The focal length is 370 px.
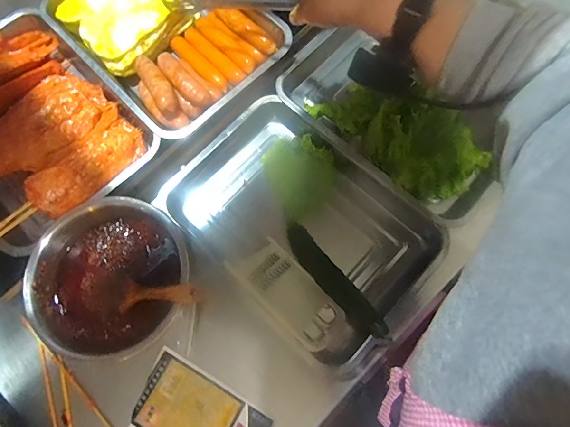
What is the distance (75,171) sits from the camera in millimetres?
492

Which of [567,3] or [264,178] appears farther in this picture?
[567,3]

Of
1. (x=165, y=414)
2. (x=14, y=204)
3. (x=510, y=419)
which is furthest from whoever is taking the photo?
(x=14, y=204)

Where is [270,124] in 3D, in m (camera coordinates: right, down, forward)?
(-0.023, -0.141, 0.580)

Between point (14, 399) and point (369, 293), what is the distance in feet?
1.639

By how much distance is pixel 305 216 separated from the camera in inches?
21.68

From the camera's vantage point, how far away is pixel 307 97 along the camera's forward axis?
23.52 inches

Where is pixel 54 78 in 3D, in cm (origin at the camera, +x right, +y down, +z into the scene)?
(-35.7, -21.1, 55.7)

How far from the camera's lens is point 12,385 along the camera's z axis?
483mm

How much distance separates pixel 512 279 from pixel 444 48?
227 mm

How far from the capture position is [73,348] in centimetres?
43.4

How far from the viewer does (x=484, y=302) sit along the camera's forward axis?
24.4 centimetres

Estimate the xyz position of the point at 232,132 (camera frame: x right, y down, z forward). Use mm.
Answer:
(-84, -128, 579)

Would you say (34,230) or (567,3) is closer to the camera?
(34,230)

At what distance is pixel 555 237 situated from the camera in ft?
0.704

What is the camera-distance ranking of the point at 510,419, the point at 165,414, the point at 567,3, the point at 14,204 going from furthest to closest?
1. the point at 567,3
2. the point at 14,204
3. the point at 165,414
4. the point at 510,419

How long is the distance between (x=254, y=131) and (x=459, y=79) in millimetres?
315

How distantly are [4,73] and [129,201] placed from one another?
304 mm

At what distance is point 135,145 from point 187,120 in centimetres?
8.4

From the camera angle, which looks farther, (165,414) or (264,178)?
(264,178)

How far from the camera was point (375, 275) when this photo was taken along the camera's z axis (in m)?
0.532

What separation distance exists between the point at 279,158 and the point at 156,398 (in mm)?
373

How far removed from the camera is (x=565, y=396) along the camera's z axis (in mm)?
185
